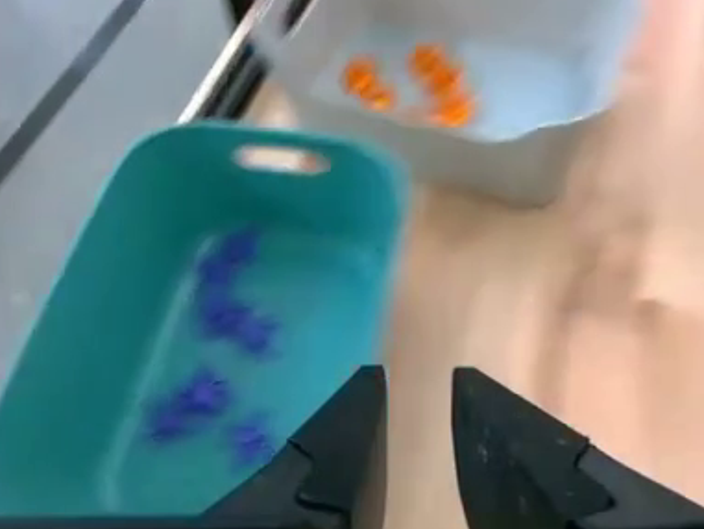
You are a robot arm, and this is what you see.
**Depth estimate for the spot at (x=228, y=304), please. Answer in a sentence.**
It's roughly 33.8 cm from the lens.

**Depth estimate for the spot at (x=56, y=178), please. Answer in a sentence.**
It's roughly 154.5 cm from the lens.

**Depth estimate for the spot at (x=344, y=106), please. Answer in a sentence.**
It's roughly 34.0 cm from the lens.

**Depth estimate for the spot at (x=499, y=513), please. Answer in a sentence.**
It's roughly 7.6 cm from the lens.

